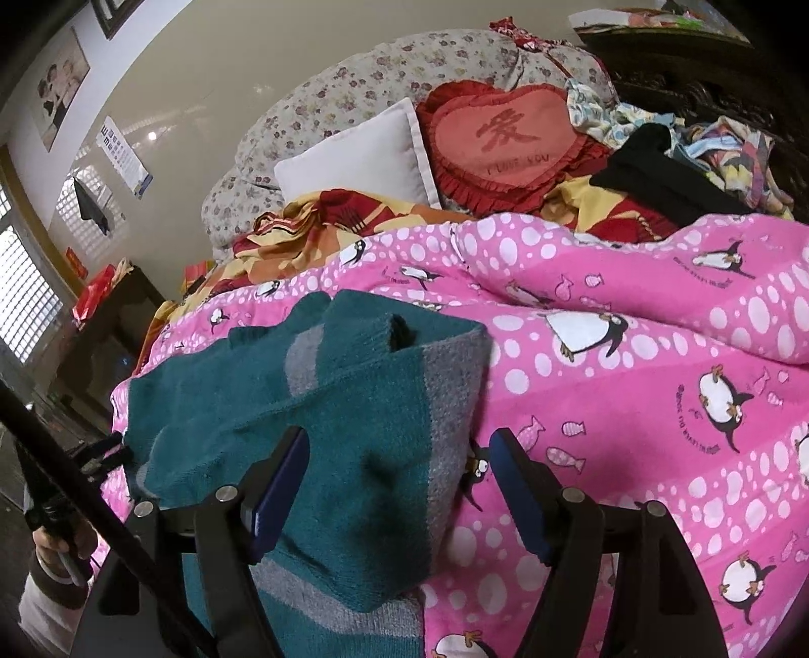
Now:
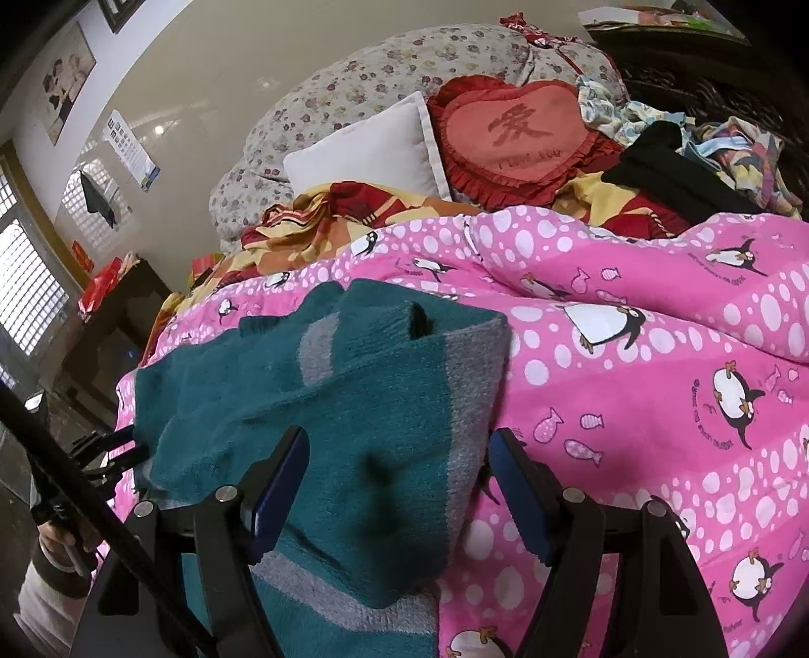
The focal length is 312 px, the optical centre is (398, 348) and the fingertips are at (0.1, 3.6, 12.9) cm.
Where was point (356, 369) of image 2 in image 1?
[338, 380]
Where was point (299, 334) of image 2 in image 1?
[286, 344]
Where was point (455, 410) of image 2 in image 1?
[434, 420]
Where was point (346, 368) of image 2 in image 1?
[329, 379]
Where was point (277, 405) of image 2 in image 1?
[266, 415]
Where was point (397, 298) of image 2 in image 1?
[381, 309]
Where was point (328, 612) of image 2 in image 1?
[318, 616]
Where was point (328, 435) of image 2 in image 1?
[314, 444]
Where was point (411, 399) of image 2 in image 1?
[391, 410]
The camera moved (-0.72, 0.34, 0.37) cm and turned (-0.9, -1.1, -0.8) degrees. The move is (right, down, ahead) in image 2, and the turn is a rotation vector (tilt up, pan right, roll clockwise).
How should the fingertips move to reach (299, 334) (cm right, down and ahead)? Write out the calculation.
In image 1: (286, 344)
Lens distortion: small
Corrected for the turn = (286, 344) rotated by (0.9, 1.1, 0.8) degrees = (293, 338)
Disparity in x = 293 - 299 = -6 px, too small to triangulate
Depth by eye: about 22.5 cm
Right of the camera: about -7.5 cm
Down from the camera: about -1.1 cm
Offset = (right, down, depth) - fingertips = (-7.5, -1.1, 22.5) - (0.1, 3.6, 12.9) = (-7.6, -4.7, 9.6) cm
Between the fingers? no
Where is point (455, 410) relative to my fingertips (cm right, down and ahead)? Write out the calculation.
In image 1: (434, 420)
Lens distortion: small
Corrected for the turn = (434, 420) rotated by (0.9, 1.1, 0.8) degrees = (439, 416)
Disparity in x = 439 - 455 = -16 px
Pixels from centre = 439 - 398 = 41 px
Depth = (focal length * move right - pixels from centre * move ahead) / disparity = (312 * (-0.72) - 41 * 0.37) / (-16) = (-224.64 - 15.17) / (-16) = -239.81 / (-16) = 15.0 cm
Right of the camera = (x - centre x) * depth / focal length = (455 - 398) * 15.0 / 312 = 2.7 cm
Down from the camera = (y - centre y) * depth / focal length = (410 - 348) * 15.0 / 312 = 3.0 cm
Offset = (right, down, depth) - fingertips = (2.7, 3.0, 15.0) - (0.1, 3.6, 12.9) = (2.6, -0.6, 2.1) cm
Between the fingers? no
